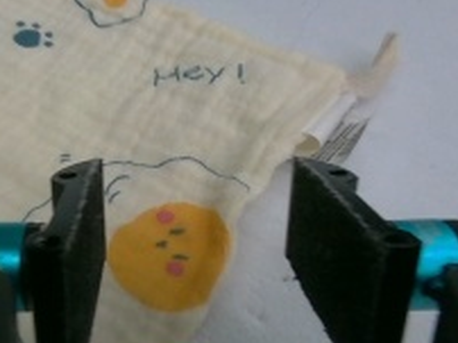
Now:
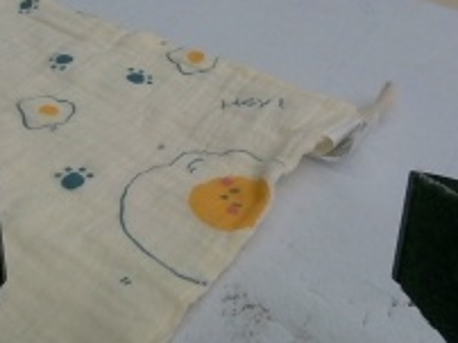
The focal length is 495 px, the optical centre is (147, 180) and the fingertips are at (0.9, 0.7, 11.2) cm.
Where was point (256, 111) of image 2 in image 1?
[205, 88]
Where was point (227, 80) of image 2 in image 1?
[162, 35]
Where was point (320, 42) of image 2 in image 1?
out of view
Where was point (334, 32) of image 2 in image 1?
out of view
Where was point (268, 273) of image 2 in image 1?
out of view
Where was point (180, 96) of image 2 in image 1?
[93, 66]
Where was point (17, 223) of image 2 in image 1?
out of view
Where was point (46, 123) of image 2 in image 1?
out of view
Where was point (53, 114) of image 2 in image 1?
out of view
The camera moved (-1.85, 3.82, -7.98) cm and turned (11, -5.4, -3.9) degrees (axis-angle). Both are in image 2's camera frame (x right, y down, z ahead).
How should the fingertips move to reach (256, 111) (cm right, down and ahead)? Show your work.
In image 1: (205, 88)
Lens distortion: small
Without the rotation = (205, 88) rotated by (-11, 5.4, 3.9) degrees = (255, 189)
Shift in y = 189 - 111 = 78 px
Pixels from centre = 189 - 180 = 9 px
Depth = (focal length · move down - pixels from centre · move ahead) / shift = (495 · 3.82 - 9 · (-7.98)) / 78 = (1890.9 - (-71.82)) / 78 = 1962.72 / 78 = 25.2 cm
Right of the camera = (x - centre x) · depth / focal length = (256 - 147) · 25.2 / 495 = 5.5 cm
Down from the camera = (y - centre y) · depth / focal length = (111 - 180) · 25.2 / 495 = -3.5 cm
Offset = (right, down, depth) - fingertips = (5.5, -3.5, 25.2) - (0.9, 0.7, 11.2) = (4.6, -4.2, 14.0) cm
Would the fingertips close on that exact spot? no
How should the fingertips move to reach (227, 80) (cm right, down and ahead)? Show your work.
In image 1: (162, 35)
Lens distortion: small
Without the rotation = (162, 35) rotated by (-11, 5.4, 3.9) degrees = (214, 136)
Shift in y = 136 - 80 = 56 px
Pixels from centre = 136 - 180 = -44 px
Depth = (focal length · move down - pixels from centre · move ahead) / shift = (495 · 3.82 - (-44) · (-7.98)) / 56 = (1890.9 - 351.12) / 56 = 1539.78 / 56 = 27.5 cm
Right of the camera = (x - centre x) · depth / focal length = (227 - 147) · 27.5 / 495 = 4.4 cm
Down from the camera = (y - centre y) · depth / focal length = (80 - 180) · 27.5 / 495 = -5.6 cm
Offset = (right, down, depth) - fingertips = (4.4, -5.6, 27.5) - (0.9, 0.7, 11.2) = (3.5, -6.3, 16.3) cm
Would the fingertips close on that exact spot? no
